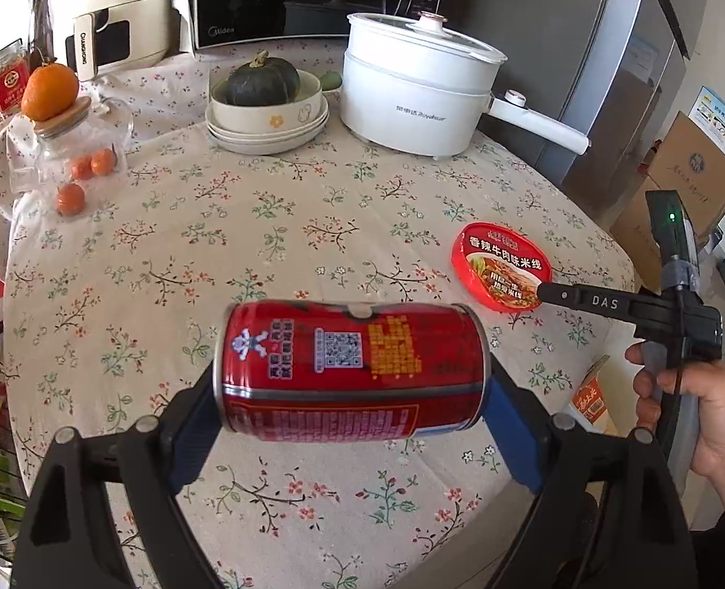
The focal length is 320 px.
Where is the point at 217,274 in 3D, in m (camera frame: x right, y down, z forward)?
(-0.129, -0.016, 0.266)

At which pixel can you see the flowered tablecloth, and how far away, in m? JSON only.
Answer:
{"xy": [242, 234], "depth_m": 0.298}

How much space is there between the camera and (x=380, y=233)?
0.323 m

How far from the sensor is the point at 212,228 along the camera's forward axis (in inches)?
11.64

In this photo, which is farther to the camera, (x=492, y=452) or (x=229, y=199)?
(x=229, y=199)

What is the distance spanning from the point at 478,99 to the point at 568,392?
372 millimetres

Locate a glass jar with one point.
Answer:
(74, 162)

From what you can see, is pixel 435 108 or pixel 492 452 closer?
pixel 492 452

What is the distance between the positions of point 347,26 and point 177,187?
409mm

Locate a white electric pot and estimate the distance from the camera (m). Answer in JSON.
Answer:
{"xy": [419, 88], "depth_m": 0.328}

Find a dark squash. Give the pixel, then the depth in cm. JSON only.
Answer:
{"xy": [262, 81], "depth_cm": 31.2}

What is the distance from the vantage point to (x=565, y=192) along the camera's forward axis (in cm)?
59.9

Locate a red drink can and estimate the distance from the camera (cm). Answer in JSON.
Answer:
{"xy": [351, 368], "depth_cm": 9.1}

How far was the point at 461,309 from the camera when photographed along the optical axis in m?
0.110

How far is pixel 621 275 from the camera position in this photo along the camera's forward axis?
0.356 meters

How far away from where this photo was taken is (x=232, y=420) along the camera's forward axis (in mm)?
88

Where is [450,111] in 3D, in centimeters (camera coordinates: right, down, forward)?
(11.6, -23.3, 35.3)

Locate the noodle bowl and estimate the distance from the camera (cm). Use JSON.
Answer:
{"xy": [501, 266], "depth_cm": 30.2}

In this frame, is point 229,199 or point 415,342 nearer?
point 415,342

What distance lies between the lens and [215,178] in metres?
0.339

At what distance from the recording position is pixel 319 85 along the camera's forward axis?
36.1 cm

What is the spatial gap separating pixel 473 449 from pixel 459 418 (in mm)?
147

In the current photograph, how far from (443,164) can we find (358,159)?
0.129m
